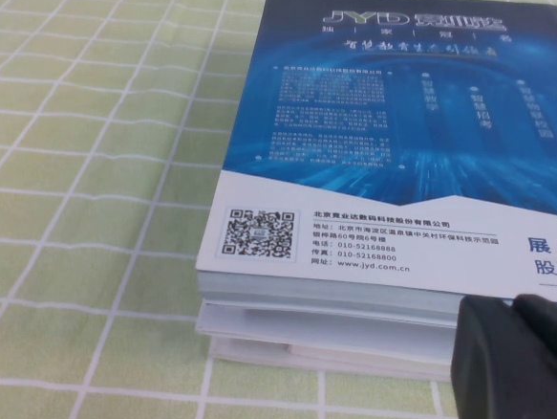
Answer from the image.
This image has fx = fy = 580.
1. Looking at this photo, is point (427, 123) or point (289, 257) farther from where the picture was taken?
(A) point (427, 123)
(B) point (289, 257)
A
2. Point (322, 118) vs point (4, 347): how much deeper into the scene is the first?
(A) 10 cm
(B) 5 cm
(C) 7 cm
B
3. Could you estimate how far point (417, 23) is from the camera?
(A) 9 cm
(B) 79 cm
(C) 18 cm
(D) 38 cm
D
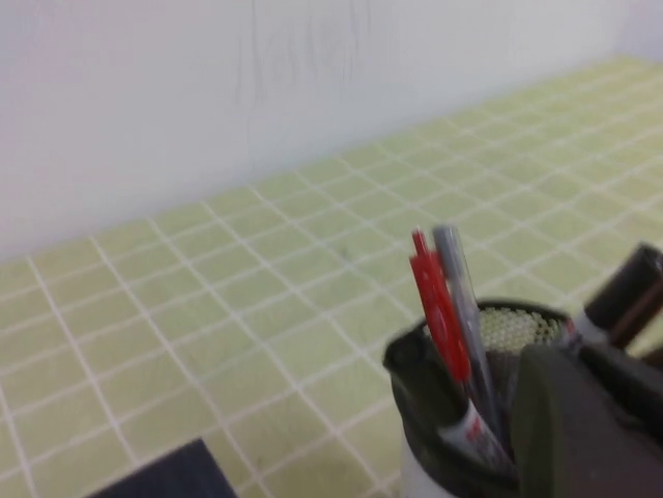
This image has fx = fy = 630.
4. Looking at this photo, is point (200, 355) or point (632, 403) farther from where the picture was taken?
(A) point (632, 403)
(B) point (200, 355)
B
5. Point (507, 159) vs point (212, 46): how much deeper into the scene is the first?
(A) 5 cm
(B) 8 cm
B
6. Could you estimate how far point (46, 192) is from the camera?
(A) 49 cm
(B) 111 cm
(C) 32 cm
(D) 73 cm
A
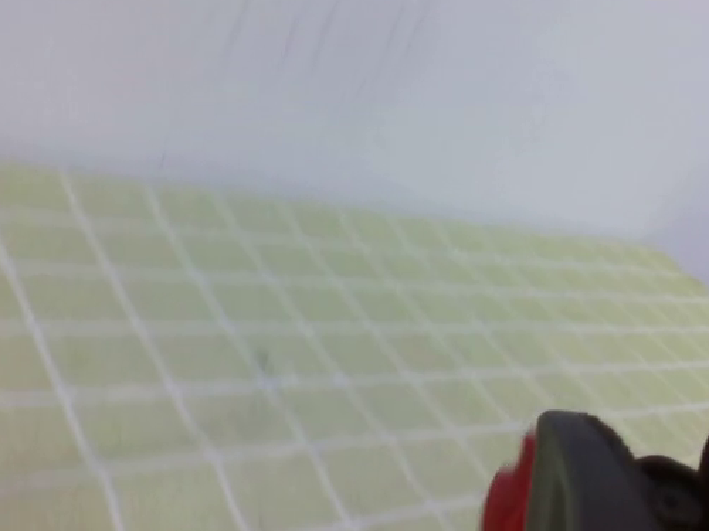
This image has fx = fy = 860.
7. Looking at this photo, is point (502, 150) or point (220, 20) farther from where the picture was taken?
(A) point (220, 20)
(B) point (502, 150)
B
8. Point (342, 247) vs point (124, 412): how much deeper into the scene is the first?
(A) 41 cm
(B) 20 cm
B
9. Could you estimate how far point (645, 426) is from the camera?
(A) 96 cm
(B) 28 cm
(C) 15 cm
(D) 52 cm
D
